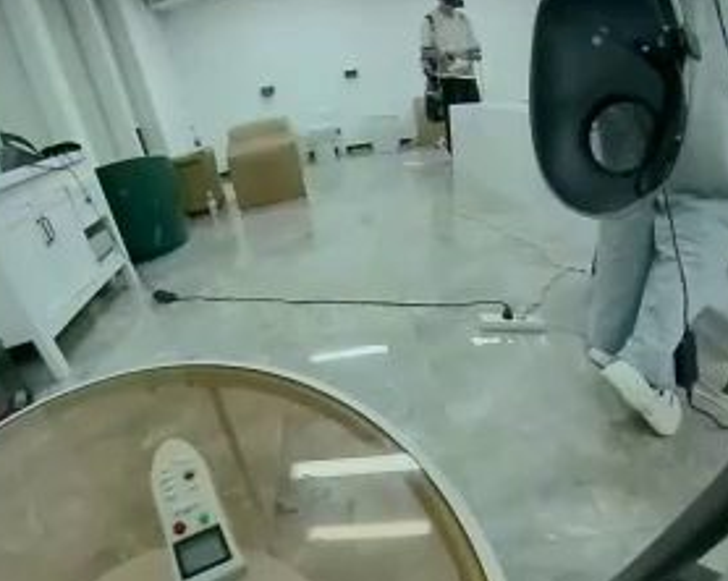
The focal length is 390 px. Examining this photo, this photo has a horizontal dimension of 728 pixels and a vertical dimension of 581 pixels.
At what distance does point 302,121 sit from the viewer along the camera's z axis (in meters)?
5.361

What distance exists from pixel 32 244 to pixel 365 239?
1546mm

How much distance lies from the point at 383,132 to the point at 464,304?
4.627 meters

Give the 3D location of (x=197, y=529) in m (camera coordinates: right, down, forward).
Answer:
(-0.092, 0.133, 0.181)

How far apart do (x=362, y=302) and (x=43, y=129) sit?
2655 millimetres

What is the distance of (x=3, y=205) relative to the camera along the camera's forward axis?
1120 mm

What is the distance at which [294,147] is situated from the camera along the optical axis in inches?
127.67

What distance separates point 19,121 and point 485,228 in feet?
9.481

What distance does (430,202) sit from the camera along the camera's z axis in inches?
108.44

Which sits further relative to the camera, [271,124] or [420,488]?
[271,124]

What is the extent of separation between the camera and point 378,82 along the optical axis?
533.3cm

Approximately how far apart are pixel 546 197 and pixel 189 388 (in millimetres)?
2354

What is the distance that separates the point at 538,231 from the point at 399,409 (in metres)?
1.542

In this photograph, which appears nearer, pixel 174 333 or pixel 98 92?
pixel 174 333

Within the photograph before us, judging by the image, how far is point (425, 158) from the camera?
455.4cm

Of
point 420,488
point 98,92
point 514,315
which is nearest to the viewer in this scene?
point 420,488

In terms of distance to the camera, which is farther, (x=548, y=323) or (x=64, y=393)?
(x=548, y=323)

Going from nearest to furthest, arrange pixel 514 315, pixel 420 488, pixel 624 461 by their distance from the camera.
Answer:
pixel 420 488, pixel 624 461, pixel 514 315

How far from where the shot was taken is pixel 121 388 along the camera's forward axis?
38.5cm

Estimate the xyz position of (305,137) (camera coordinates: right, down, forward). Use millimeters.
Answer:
(-700, -2037, 5439)

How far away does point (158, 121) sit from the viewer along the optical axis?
3967 millimetres

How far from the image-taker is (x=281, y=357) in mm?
1212

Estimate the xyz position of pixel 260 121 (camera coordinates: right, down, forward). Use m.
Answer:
(-0.850, -1.555, 3.633)
